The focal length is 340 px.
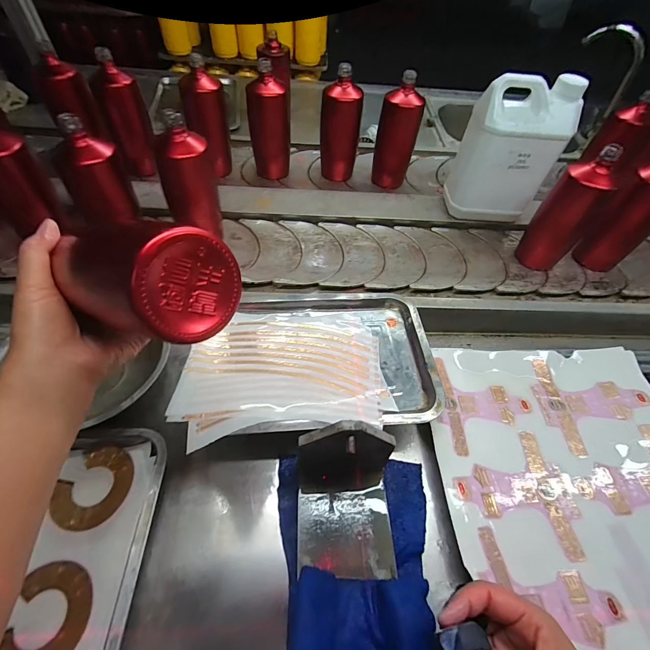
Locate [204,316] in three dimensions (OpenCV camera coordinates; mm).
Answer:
(-79, -6, 222)

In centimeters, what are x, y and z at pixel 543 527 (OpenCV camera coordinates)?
(24.5, 22.7, 38.0)

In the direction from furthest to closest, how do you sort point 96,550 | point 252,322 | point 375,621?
point 252,322 > point 96,550 > point 375,621

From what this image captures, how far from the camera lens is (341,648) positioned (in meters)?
0.285

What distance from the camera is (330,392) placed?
41.7 cm

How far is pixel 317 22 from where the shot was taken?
3.863ft

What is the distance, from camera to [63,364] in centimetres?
24.3

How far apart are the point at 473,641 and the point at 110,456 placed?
1.295ft

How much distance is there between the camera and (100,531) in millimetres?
347

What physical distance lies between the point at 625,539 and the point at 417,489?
23.1cm

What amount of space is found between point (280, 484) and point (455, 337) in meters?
0.380

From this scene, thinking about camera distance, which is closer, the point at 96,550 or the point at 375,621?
the point at 375,621

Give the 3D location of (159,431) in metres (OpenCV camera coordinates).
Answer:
(-0.198, 0.127, 0.404)

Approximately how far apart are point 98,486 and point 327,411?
0.266 meters

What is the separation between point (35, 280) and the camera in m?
0.253

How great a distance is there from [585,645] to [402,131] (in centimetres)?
79.0

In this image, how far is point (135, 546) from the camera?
333 mm

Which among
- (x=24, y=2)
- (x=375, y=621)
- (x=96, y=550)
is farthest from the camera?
(x=24, y=2)

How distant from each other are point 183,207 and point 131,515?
43.3 cm

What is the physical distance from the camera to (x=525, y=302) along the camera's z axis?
1.916 ft

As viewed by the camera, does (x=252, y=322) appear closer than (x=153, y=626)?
No

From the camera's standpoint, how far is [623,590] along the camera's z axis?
0.346 metres

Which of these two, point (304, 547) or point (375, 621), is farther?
point (304, 547)
